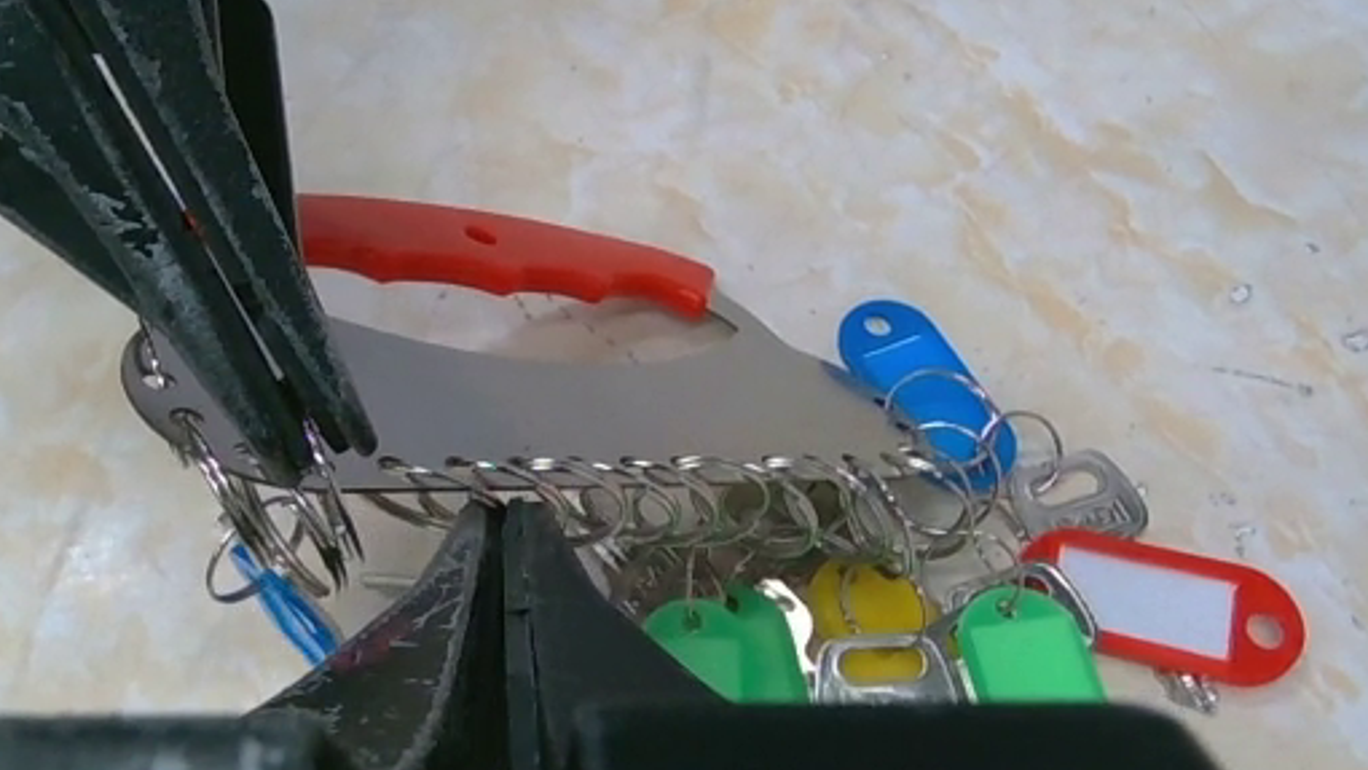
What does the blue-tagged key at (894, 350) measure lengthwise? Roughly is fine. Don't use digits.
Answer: forty-five millimetres
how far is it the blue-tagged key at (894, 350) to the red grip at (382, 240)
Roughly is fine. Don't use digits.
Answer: one hundred seven millimetres
